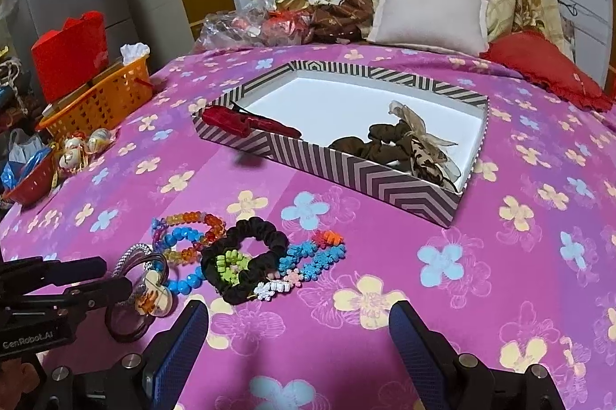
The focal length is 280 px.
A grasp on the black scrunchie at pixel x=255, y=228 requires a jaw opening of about 2.5 in.
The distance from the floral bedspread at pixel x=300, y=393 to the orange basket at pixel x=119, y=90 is 27.1 in.
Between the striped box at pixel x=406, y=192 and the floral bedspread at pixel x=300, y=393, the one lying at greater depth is the striped box.
